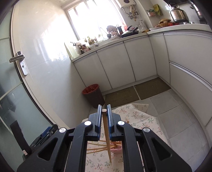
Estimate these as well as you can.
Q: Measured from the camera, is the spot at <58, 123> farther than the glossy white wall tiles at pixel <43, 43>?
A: no
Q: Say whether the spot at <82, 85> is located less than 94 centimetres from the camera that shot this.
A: no
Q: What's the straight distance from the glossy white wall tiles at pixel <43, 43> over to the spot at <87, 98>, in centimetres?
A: 91.6 centimetres
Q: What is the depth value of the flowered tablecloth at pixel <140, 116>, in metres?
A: 0.482 metres
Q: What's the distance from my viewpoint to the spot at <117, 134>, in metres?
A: 0.067 metres
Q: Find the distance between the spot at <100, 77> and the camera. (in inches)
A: 49.5 inches
